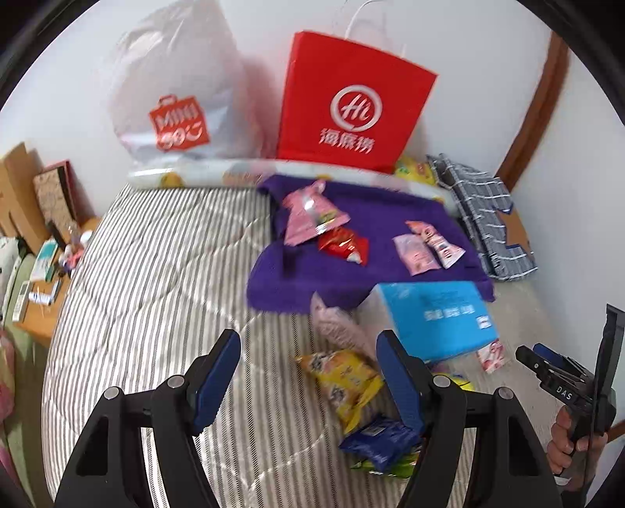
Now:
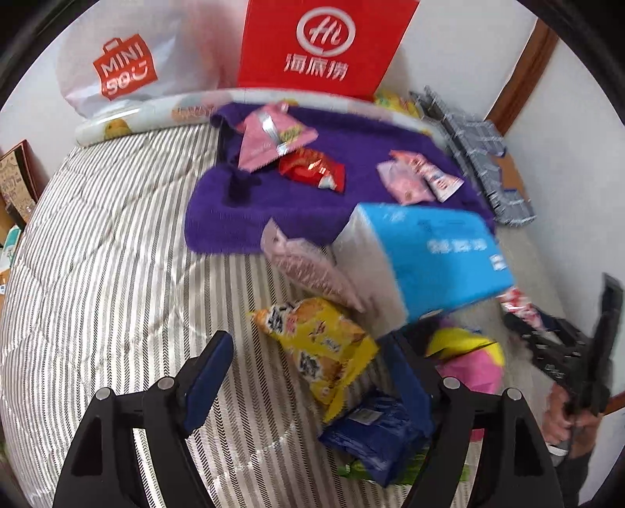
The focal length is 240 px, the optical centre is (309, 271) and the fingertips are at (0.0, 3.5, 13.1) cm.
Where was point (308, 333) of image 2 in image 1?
[339, 373]
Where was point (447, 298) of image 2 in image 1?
[437, 351]
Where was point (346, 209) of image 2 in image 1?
[368, 283]
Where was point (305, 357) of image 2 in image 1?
[336, 388]
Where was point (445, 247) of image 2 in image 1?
[438, 315]
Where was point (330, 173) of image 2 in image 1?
[357, 250]
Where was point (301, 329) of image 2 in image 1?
[335, 370]
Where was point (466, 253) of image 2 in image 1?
[456, 318]
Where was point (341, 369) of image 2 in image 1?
[359, 397]
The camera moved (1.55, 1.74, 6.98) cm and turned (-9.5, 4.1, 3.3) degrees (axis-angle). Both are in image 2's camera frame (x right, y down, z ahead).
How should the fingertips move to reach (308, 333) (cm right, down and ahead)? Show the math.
In image 1: (339, 373)
Lens distortion: too large to triangulate
Depth ≈ 11.8 cm
Right of the camera = (x − centre x) × depth / focal length = (308 − 309) × 11.8 / 240 = 0.0 cm
Down from the camera = (y − centre y) × depth / focal length = (333 − 271) × 11.8 / 240 = 3.0 cm
Offset = (right, down, depth) − fingertips = (0.0, 3.0, 11.8) − (0.0, 3.5, 13.1) = (0.0, -0.5, -1.3) cm
If I closed now, would that point be between the fingertips? yes
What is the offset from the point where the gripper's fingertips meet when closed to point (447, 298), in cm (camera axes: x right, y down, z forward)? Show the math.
In image 1: (437, 351)
Lens distortion: too large to triangulate
Depth ≈ 13.3 cm
Right of the camera ≈ 8.7 cm
Down from the camera ≈ 1.7 cm
Offset = (right, down, depth) − fingertips = (8.7, 1.7, 13.3) − (0.0, 3.5, 13.1) = (8.7, -1.8, 0.2) cm
If I closed now, would that point be between the fingertips? no
